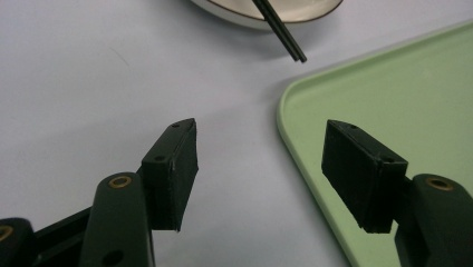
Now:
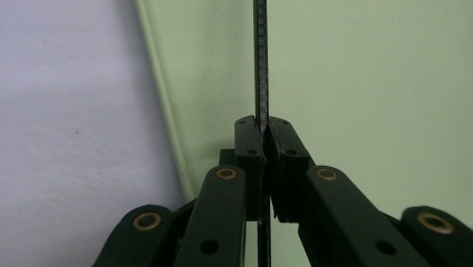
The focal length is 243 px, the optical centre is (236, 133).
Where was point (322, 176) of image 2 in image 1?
on the gripper
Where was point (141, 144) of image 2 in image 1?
out of view
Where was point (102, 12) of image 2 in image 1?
[284, 192]
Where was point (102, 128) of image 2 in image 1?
out of view
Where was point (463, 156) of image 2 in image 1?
out of view
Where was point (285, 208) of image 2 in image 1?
on the gripper
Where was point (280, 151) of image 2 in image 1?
on the gripper
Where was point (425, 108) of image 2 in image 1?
out of view
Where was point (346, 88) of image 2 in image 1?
hidden
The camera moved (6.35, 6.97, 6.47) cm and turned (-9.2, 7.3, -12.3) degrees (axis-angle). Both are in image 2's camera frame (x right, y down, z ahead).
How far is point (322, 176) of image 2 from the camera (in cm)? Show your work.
Match in image 1: it moves with the camera, so can't triangulate
Depth ~ 7.2 cm
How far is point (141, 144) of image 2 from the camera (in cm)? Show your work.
Match in image 1: out of view, so can't triangulate
Depth ~ 10.4 cm
